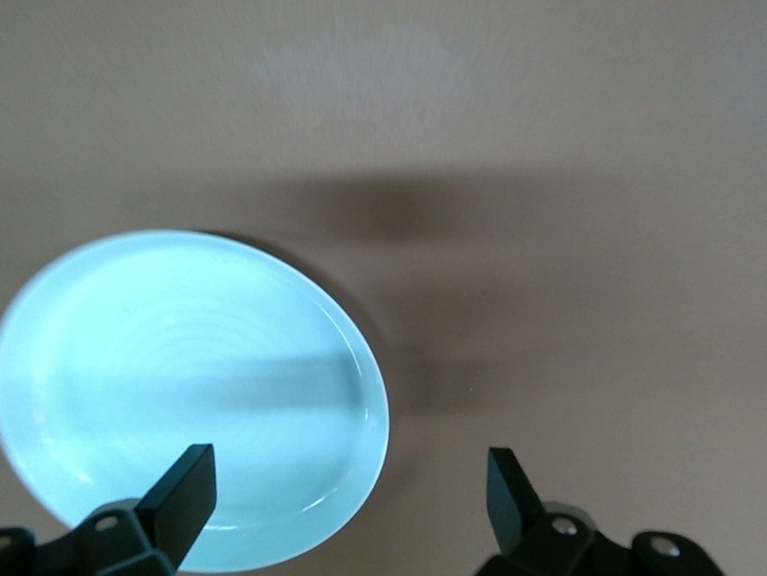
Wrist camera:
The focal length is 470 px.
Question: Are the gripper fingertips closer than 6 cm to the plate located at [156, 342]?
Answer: No.

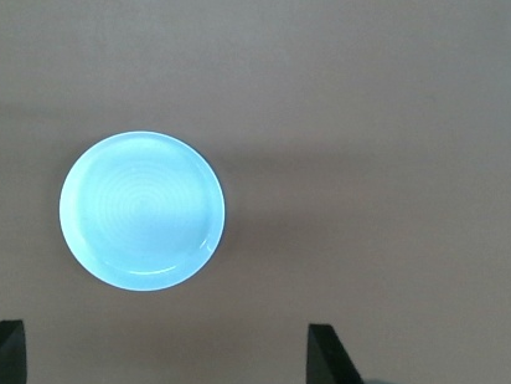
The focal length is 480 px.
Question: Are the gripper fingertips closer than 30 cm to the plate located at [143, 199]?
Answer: No.

